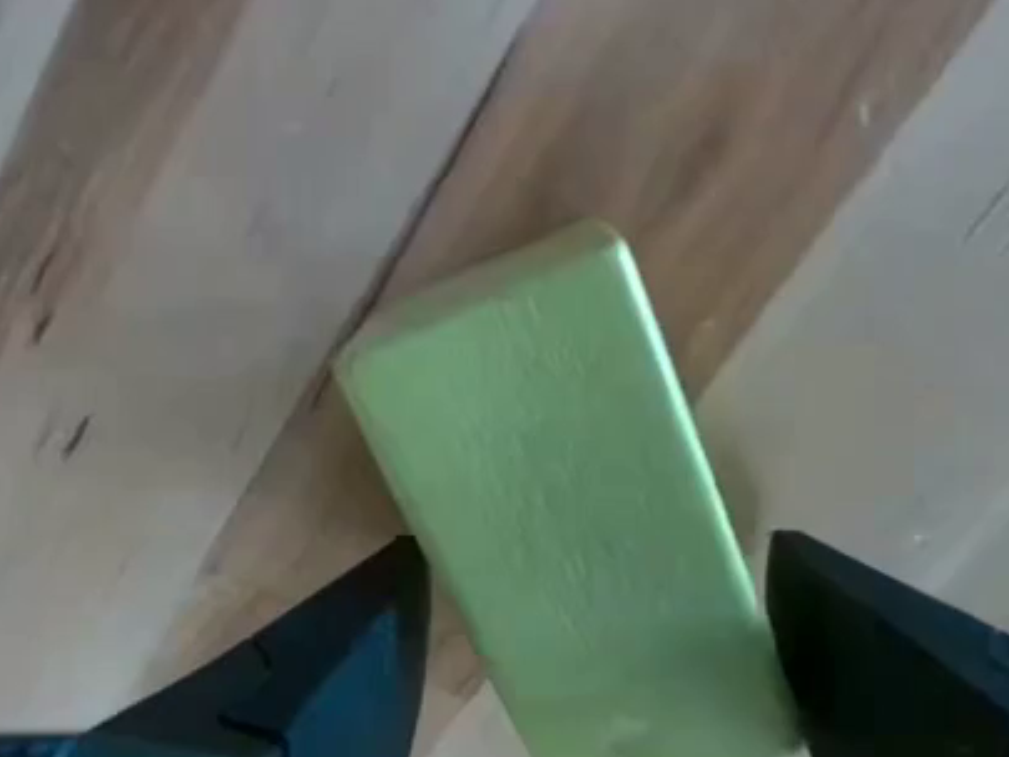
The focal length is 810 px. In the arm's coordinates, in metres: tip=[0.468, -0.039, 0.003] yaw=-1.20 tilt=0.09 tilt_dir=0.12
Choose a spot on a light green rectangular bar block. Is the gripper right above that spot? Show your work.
Light green rectangular bar block: at (566, 611)
Spot straight below the gripper: (609, 566)
Error right in the image: about -0.006 m
Error up in the image: about 0.003 m
Image right, in the arm's axes = (cos(yaw), sin(yaw)) = (cos(-1.20), sin(-1.20)) = (0.362, -0.932)
Image up, in the arm's axes = (-sin(yaw), cos(yaw)) = (0.932, 0.362)
Move = error right * image right + error up * image up = -0.006 * (0.362, -0.932) + 0.003 * (0.932, 0.362) = (0.001, 0.007) m
New position = tip + move = (0.468, -0.039) + (0.001, 0.007) = (0.469, -0.032) m
Distance to move = sqrt(0.001^2 + 0.007^2) = 0.007 m
Lined up (within 0.02 m)? 0.007 < 0.02, so yes
